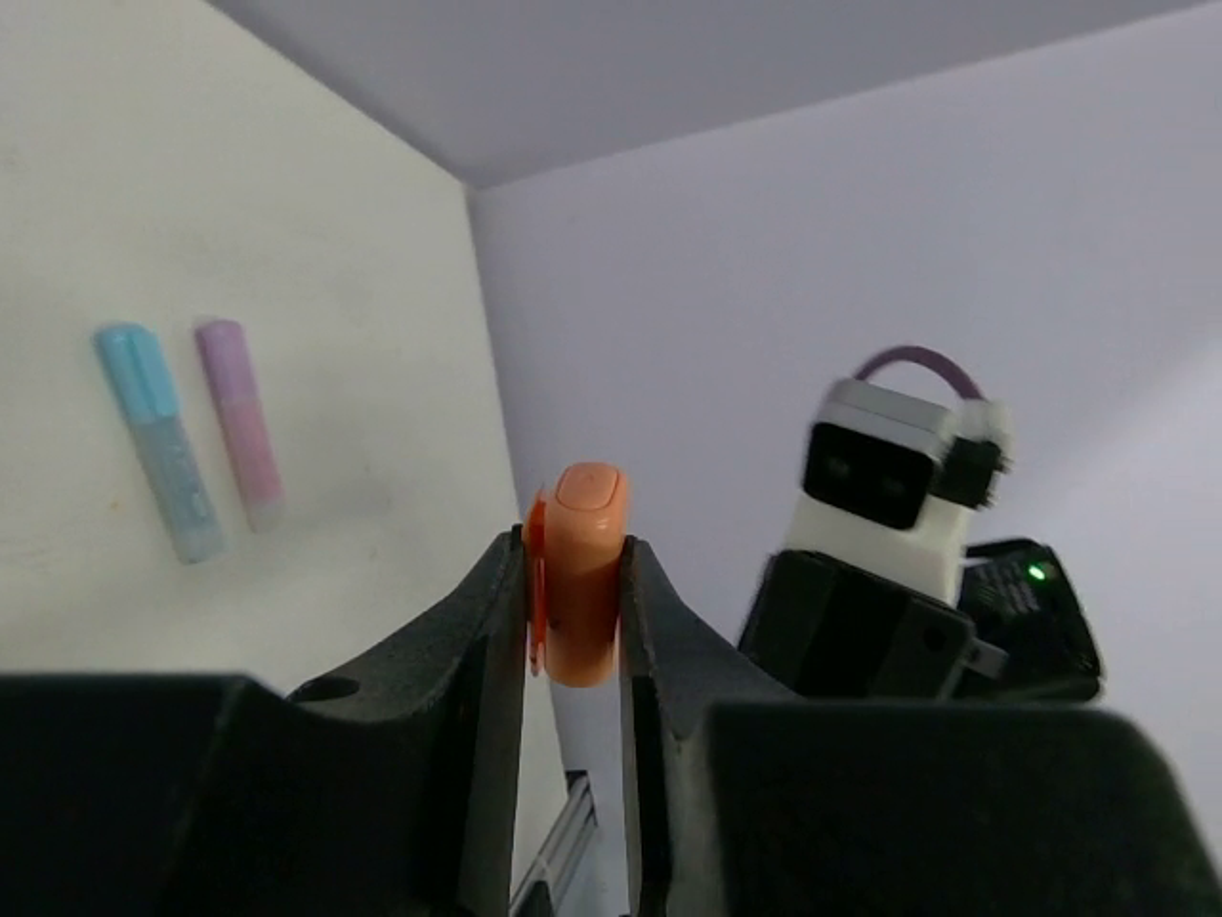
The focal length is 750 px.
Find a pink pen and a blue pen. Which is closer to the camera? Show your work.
Pink pen: pixel (222, 342), depth ~ 39.9 cm
Blue pen: pixel (128, 348), depth ~ 34.3 cm
Compare the depths: 34.3 < 39.9
Closer to the camera: blue pen
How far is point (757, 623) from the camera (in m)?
0.242
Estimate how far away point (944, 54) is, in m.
0.726
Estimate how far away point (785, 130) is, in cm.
79.7
